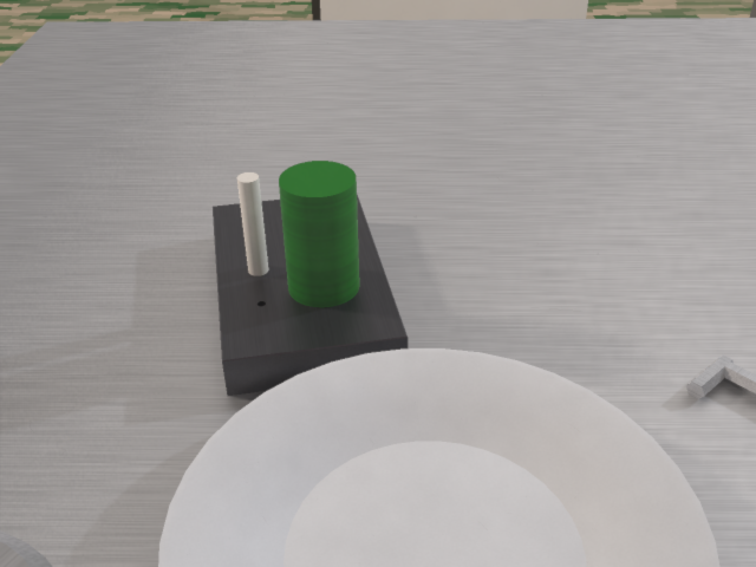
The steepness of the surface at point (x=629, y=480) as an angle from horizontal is 22 degrees.
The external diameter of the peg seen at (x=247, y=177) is 10 mm.
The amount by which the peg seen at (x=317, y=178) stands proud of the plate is 58 mm.
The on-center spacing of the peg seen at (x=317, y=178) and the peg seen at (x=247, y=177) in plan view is 36 mm.
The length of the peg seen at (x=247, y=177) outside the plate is 51 mm.
